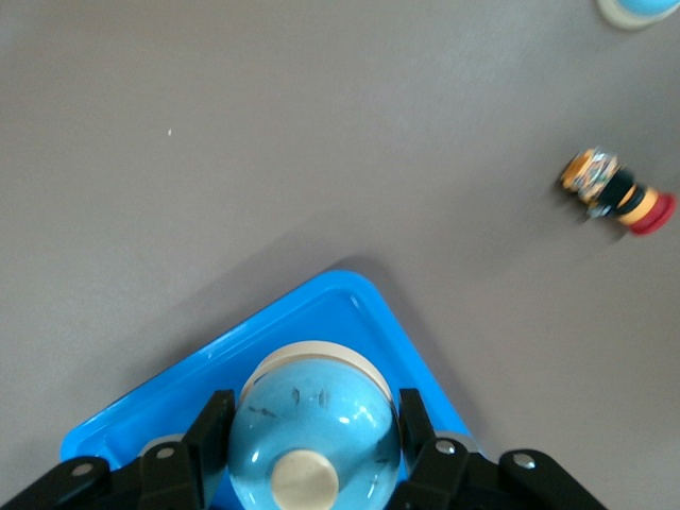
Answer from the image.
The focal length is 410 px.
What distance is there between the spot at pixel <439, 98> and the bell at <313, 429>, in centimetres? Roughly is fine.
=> approximately 29 centimetres
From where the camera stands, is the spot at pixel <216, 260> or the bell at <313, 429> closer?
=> the bell at <313, 429>
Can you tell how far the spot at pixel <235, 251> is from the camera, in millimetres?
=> approximately 361 millimetres
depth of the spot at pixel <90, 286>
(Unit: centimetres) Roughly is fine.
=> approximately 37 centimetres
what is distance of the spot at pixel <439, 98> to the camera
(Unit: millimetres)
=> approximately 333 millimetres
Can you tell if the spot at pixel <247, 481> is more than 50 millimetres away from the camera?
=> yes
